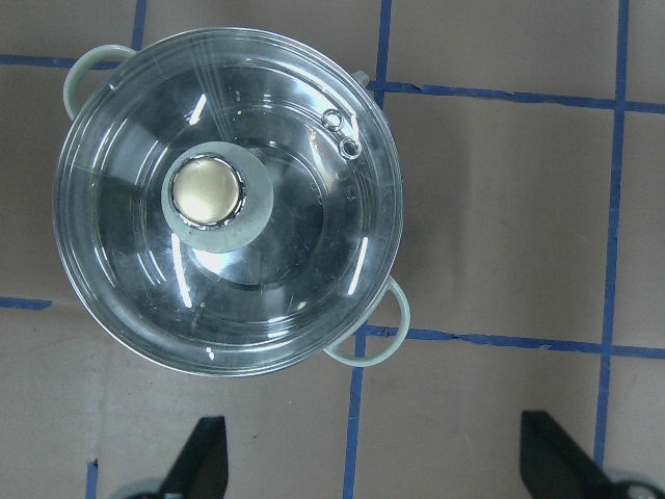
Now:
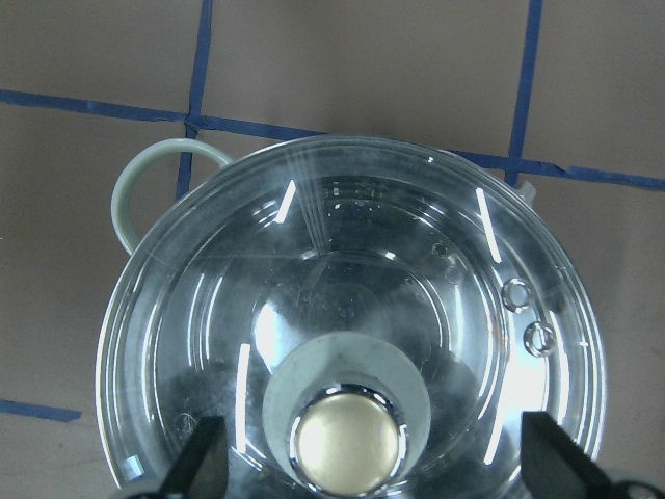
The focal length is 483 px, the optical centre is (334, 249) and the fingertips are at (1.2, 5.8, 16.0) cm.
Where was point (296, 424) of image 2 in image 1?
[175, 178]
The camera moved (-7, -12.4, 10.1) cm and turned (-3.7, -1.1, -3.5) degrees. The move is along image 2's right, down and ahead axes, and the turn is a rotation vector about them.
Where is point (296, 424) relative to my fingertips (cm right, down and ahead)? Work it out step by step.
Match in image 1: (175, 178)
Lens distortion: small
Corrected for the turn = (175, 178) rotated by (3.7, 1.1, 3.5) degrees = (189, 137)
Disparity in y = 137 - 424 = -287 px
Pixels from centre = 137 - 249 = -112 px
Depth = (focal length * move down - pixels from centre * move ahead) / disparity = (483 * (-12.4) - (-112) * 10.1) / (-287) = (-5989.2 - (-1131.2)) / (-287) = -4858 / (-287) = 16.9 cm
Right of the camera = (x - centre x) * depth / focal length = (296 - 334) * 16.9 / 483 = -1.3 cm
Down from the camera = (y - centre y) * depth / focal length = (424 - 249) * 16.9 / 483 = 6.1 cm
Offset = (right, down, depth) - fingertips = (-1.3, 6.1, 16.9) - (1.2, 5.8, 16.0) = (-2.5, 0.3, 0.9) cm
Would closing now pinch that exact spot? maybe
